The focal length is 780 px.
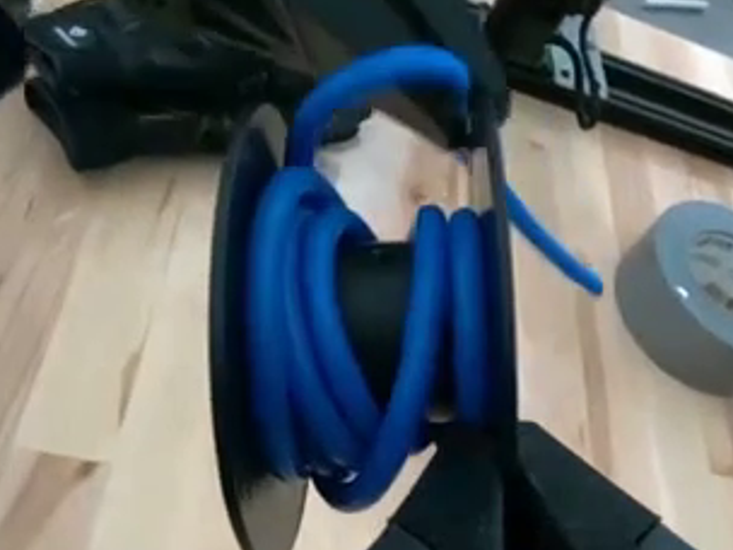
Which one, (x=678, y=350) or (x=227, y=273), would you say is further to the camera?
(x=678, y=350)

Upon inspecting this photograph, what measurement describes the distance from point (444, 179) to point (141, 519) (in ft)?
1.024

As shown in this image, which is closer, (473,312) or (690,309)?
(473,312)

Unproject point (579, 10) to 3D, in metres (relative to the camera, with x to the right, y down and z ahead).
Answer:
(0.165, -0.202, 0.599)

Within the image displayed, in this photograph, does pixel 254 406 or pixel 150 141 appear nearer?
pixel 254 406

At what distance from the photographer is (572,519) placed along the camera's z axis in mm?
71

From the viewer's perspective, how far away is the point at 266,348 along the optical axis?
0.369ft

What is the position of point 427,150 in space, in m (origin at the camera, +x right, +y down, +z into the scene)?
(0.046, -0.089, 0.570)

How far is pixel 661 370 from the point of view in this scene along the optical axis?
512mm

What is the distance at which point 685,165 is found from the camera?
668mm

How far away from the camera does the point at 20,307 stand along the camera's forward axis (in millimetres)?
399

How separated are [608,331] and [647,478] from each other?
0.348ft

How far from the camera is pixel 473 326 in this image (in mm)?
110

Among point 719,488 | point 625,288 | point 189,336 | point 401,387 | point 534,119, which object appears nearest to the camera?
point 401,387

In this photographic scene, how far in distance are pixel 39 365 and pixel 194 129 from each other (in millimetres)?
163

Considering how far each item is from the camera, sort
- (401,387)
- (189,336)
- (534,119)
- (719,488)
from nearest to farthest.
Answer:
(401,387)
(189,336)
(719,488)
(534,119)

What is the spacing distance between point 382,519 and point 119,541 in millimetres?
124

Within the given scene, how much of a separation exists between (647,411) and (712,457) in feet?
0.168

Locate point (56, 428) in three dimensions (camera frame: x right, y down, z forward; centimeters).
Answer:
(-14.3, 7.1, 36.8)

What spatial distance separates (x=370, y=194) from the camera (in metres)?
0.525

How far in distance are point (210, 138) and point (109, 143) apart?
5.7 cm

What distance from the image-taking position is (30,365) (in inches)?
15.08

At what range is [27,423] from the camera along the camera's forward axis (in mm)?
366
